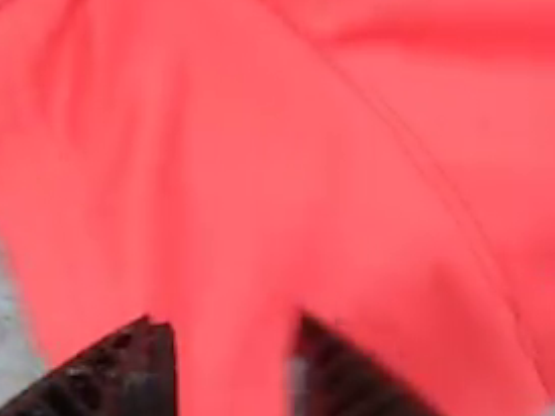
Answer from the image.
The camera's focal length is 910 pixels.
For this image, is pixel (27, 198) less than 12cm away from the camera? no
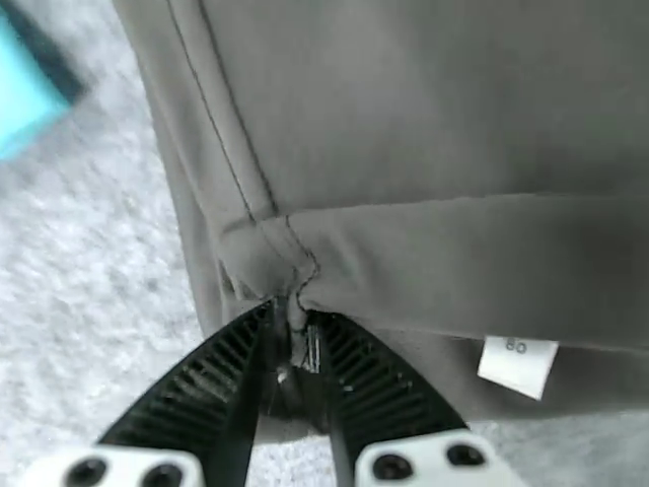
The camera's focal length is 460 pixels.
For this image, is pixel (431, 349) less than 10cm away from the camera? no
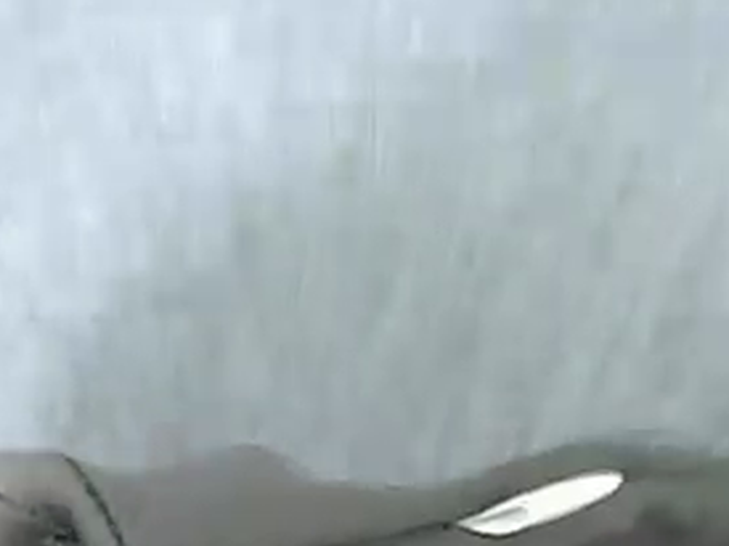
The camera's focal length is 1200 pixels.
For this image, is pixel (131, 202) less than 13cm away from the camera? no
